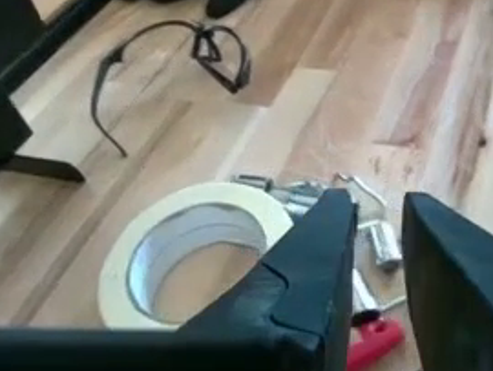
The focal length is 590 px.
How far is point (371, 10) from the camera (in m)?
0.58
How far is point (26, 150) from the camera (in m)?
0.52
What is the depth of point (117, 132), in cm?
51.4
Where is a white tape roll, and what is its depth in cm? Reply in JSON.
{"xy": [223, 212], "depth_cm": 37.2}
